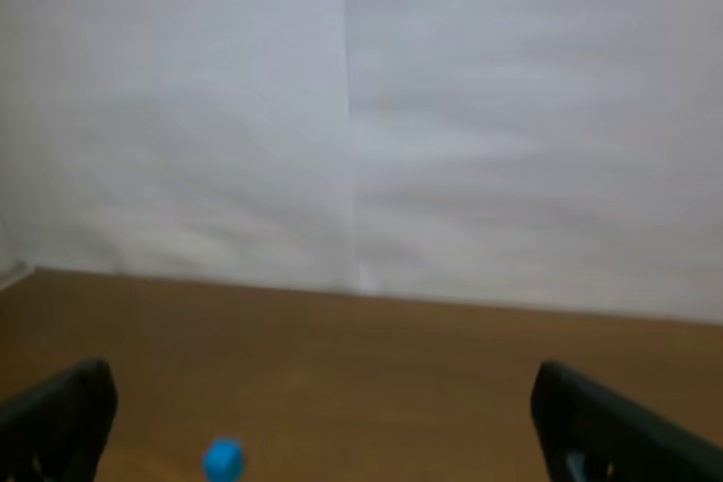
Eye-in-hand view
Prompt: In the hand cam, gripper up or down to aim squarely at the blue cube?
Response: down

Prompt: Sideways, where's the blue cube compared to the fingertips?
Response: 9.4 cm left

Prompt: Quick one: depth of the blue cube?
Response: 40.5 cm

